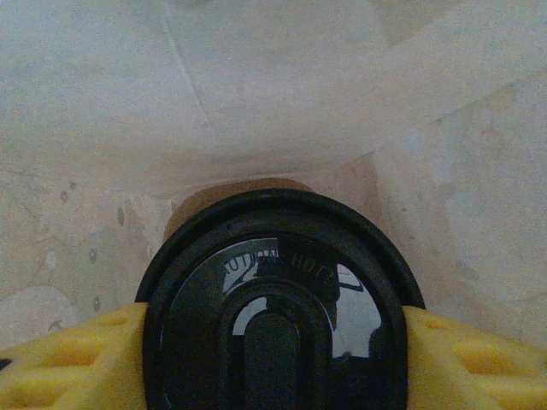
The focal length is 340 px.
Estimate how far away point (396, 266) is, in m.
0.090
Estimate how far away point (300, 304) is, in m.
0.079
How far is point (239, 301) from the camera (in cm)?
7.9
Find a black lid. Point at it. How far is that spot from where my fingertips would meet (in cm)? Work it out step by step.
Where the fingertips would meet: pixel (276, 325), depth ≈ 9.4 cm
Black lid: pixel (276, 292), depth ≈ 7.9 cm
Forward = object depth - fingertip depth = 7.9 - 9.4 = -1.5 cm
Right of the fingertips ≈ 0.0 cm
Down from the fingertips ≈ -1.3 cm
Distance = sqrt(forward^2 + right^2 + down^2) = sqrt((-1.5)^2 + 0.0^2 + (-1.3)^2) = 2.0 cm
